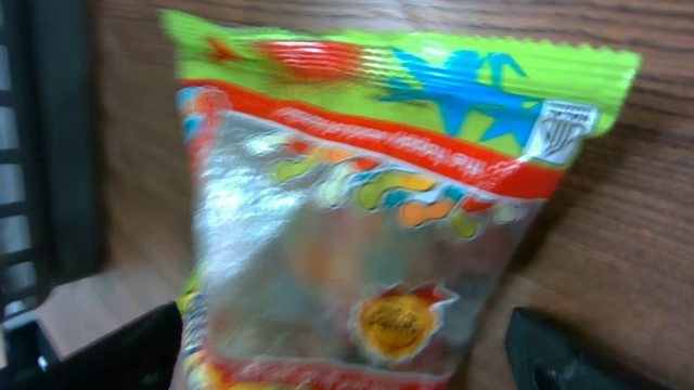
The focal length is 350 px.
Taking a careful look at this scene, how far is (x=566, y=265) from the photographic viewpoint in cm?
9.2

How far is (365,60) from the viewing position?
8.8 cm

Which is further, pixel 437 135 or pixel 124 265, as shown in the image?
pixel 124 265

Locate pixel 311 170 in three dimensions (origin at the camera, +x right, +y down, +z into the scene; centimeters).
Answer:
(-0.8, -0.6, 8.8)

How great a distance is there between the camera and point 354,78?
0.091 meters

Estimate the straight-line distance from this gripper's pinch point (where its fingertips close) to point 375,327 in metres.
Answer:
0.011

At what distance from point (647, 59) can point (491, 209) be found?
0.049 m

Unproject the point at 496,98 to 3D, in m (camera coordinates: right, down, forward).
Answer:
(0.032, -0.020, 0.073)

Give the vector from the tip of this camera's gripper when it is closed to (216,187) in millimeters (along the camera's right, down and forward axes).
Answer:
(-36, -37, 6)

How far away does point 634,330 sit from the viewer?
0.086 meters

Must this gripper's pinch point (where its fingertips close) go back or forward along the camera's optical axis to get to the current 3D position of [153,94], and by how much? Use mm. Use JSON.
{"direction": "forward", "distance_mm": 111}

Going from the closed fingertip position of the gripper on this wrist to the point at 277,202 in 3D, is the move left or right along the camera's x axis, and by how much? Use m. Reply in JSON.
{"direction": "left", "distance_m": 0.017}

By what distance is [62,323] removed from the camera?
392 mm

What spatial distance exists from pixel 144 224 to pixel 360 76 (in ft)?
0.683

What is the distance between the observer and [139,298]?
10.16 inches

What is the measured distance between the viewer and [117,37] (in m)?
0.222

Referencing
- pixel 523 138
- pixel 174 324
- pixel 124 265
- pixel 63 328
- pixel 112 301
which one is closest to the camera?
pixel 523 138

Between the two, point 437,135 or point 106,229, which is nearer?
point 437,135

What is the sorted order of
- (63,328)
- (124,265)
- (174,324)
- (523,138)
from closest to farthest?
(523,138)
(174,324)
(124,265)
(63,328)

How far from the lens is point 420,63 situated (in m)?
0.080

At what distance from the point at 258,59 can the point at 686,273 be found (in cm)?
12.2

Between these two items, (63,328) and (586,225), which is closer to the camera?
(586,225)

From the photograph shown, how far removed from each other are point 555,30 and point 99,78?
0.922 ft

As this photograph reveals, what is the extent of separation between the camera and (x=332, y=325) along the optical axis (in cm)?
9.9

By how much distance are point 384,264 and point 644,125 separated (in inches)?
2.65

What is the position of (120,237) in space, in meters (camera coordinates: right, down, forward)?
(-0.168, 0.033, 0.263)

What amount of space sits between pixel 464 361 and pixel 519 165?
74 millimetres
